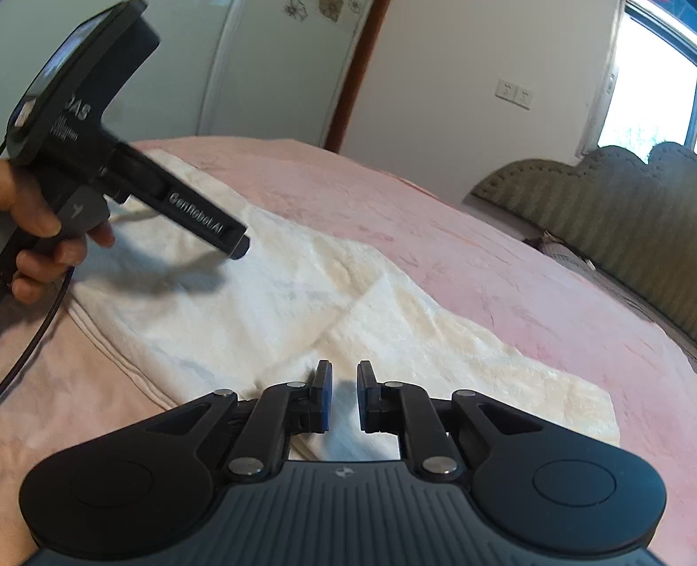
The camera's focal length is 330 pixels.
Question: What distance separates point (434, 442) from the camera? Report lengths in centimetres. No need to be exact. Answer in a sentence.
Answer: From the lens, point (434, 442) is about 6 centimetres away.

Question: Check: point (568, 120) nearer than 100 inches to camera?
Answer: Yes.

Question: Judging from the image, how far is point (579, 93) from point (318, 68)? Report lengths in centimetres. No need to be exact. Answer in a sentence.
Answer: Taking depth into account, point (579, 93) and point (318, 68) are 128 centimetres apart.

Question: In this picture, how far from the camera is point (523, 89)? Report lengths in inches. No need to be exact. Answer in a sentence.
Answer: Looking through the camera, point (523, 89) is about 49 inches away.

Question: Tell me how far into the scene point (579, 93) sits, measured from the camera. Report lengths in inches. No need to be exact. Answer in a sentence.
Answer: Point (579, 93) appears at a camera distance of 44 inches.

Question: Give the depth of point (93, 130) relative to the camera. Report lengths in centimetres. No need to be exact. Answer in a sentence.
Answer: Point (93, 130) appears at a camera distance of 12 centimetres.

